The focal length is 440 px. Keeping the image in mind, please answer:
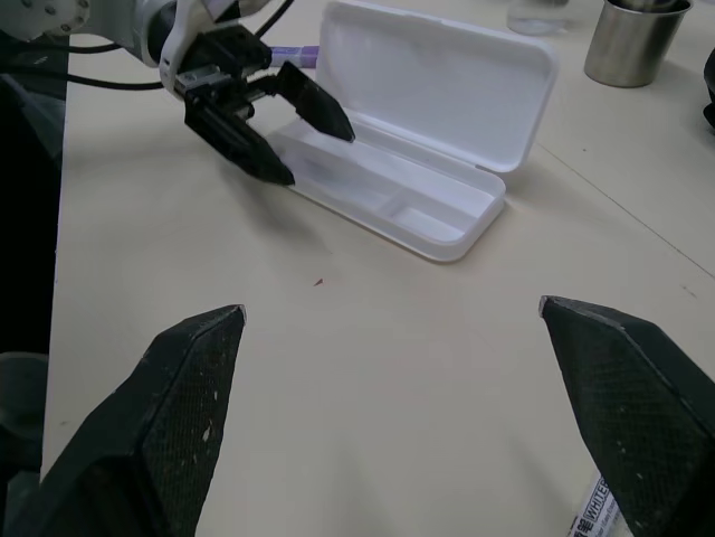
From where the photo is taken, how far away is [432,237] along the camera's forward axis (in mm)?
292

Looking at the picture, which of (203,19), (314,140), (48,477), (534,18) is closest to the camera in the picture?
(48,477)

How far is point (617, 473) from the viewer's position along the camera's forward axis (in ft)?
0.242

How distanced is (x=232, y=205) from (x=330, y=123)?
0.097 m

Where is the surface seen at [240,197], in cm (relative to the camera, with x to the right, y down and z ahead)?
(-8.8, -5.8, 34.3)

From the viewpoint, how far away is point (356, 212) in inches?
12.26

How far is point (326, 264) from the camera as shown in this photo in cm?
28.9

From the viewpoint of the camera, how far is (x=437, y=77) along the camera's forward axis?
32.8 cm

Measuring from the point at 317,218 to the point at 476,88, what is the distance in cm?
14.7

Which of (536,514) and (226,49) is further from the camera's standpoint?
(226,49)

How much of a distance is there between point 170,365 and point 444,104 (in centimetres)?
31.8

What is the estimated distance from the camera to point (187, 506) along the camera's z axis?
6.8 centimetres

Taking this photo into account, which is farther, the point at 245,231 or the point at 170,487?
the point at 245,231

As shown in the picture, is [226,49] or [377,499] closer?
[377,499]

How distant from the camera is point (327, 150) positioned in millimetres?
379

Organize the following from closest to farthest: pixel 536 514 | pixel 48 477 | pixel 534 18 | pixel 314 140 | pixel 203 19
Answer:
pixel 48 477 < pixel 536 514 < pixel 203 19 < pixel 314 140 < pixel 534 18

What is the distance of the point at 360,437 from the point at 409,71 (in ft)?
0.889

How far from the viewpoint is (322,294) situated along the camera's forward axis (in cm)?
27.3

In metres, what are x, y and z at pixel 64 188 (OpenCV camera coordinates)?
(-0.245, -0.070, 0.367)

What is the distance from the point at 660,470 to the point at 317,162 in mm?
333

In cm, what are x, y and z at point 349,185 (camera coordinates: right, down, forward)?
(-0.3, -6.7, 34.1)

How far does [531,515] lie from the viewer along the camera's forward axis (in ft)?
0.627
